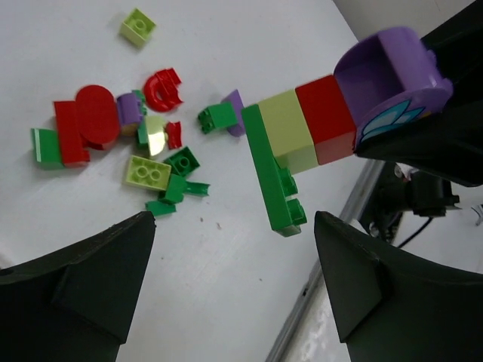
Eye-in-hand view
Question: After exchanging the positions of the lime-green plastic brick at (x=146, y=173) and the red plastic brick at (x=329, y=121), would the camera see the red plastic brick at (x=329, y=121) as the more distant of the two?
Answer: yes

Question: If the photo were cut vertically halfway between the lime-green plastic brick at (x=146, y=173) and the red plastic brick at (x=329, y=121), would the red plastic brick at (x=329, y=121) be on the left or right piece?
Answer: right

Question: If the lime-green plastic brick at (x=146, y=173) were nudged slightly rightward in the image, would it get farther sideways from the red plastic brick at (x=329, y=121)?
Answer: no

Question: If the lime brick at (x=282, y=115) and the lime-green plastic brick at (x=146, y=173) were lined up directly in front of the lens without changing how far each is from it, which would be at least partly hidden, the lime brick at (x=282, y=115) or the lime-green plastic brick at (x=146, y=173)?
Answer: the lime-green plastic brick

